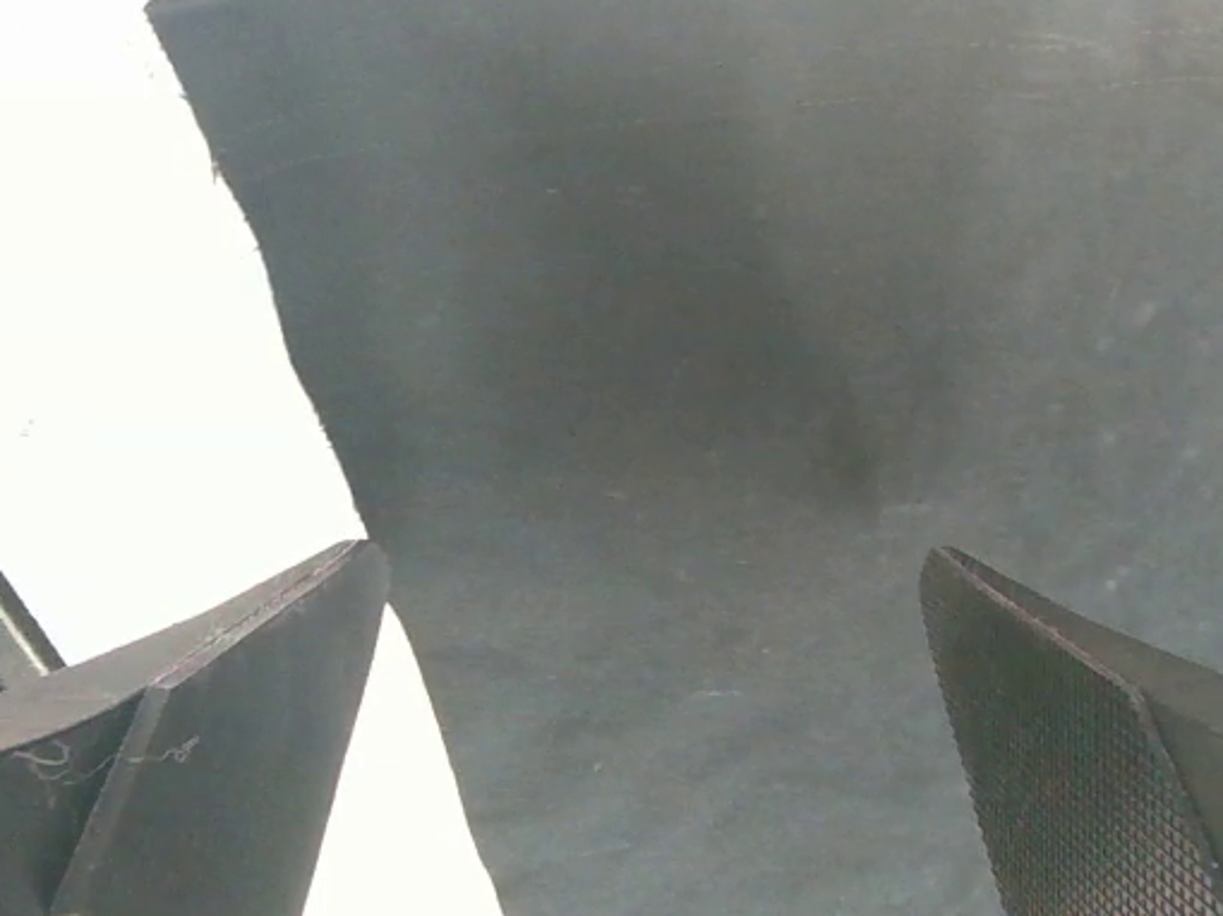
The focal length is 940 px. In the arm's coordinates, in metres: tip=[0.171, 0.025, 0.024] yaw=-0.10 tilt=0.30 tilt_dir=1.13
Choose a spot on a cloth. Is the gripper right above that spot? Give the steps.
Cloth: at (864, 348)
Where the gripper would land: (636, 512)
Gap right in the image ≈ 0.036 m
Gap up in the image ≈ 0.031 m
Image right, in the arm's axes = (cos(yaw), sin(yaw)) = (cos(-0.10), sin(-0.10)) = (0.995, -0.100)
Image up, in the arm's axes = (-sin(yaw), cos(yaw)) = (0.100, 0.995)
Move = gap right × image right + gap up × image up = 0.036 × (0.995, -0.100) + 0.031 × (0.100, 0.995) = (0.039, 0.027) m
Target = tip + move = (0.171, 0.025) + (0.039, 0.027) = (0.210, 0.052) m
Distance to move = √(0.039² + 0.027²) = 0.047 m
Lined up (within 0.02 m)? 0.047 ≥ 0.02, so no
